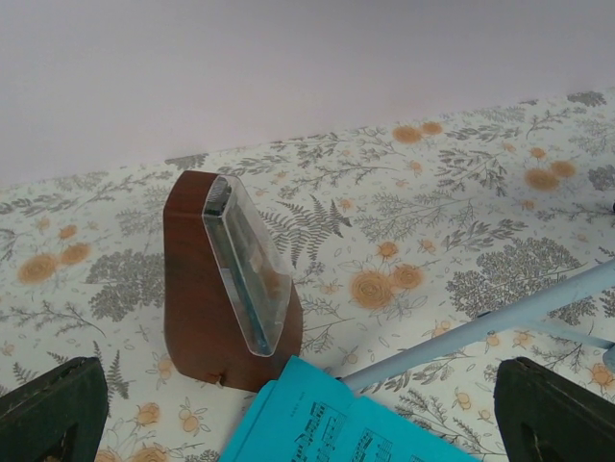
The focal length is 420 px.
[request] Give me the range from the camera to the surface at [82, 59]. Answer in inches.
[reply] roughly 17.3 in
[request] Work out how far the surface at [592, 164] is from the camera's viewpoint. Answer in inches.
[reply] roughly 21.6 in
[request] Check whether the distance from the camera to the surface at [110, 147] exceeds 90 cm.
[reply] nope
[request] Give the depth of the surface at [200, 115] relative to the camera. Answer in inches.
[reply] roughly 20.8 in
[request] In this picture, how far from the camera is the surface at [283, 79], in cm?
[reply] roughly 52.0 cm
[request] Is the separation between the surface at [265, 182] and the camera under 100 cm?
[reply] yep
